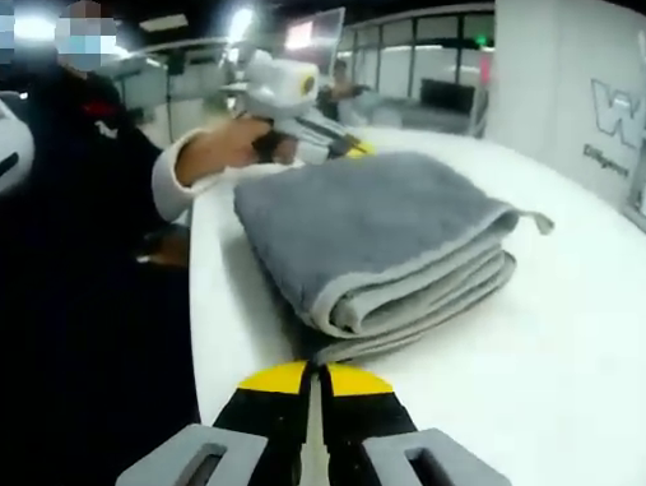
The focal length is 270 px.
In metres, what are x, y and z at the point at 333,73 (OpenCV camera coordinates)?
(0.034, -0.466, 0.638)

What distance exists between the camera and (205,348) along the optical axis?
136 millimetres

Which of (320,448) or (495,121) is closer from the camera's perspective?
(320,448)

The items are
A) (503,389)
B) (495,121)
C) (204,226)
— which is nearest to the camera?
(503,389)

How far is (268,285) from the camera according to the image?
0.187m

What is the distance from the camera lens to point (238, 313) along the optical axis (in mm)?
163

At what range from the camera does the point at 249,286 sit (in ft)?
0.603

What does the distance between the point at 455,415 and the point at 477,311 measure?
0.087 metres

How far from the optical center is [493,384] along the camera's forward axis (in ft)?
0.402

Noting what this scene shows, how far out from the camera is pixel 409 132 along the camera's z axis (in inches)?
33.36

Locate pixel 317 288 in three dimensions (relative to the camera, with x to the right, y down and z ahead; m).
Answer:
(-0.002, 0.019, 0.113)

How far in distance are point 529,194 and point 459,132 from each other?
2.364m

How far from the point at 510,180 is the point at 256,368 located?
63.1cm

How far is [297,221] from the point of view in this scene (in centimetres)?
15.3

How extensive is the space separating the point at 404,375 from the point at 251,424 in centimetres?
9.6

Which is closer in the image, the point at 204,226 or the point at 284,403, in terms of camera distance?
the point at 284,403

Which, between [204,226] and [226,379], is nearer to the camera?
[226,379]

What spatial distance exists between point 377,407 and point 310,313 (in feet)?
0.163

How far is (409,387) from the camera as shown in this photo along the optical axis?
0.415 feet

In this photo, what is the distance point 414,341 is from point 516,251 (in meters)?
0.197

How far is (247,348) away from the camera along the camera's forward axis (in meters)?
0.141

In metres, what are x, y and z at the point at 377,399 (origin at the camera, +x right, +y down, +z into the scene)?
(0.020, 0.054, 0.081)

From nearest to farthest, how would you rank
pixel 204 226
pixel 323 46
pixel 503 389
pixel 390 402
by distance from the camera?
pixel 390 402
pixel 503 389
pixel 204 226
pixel 323 46
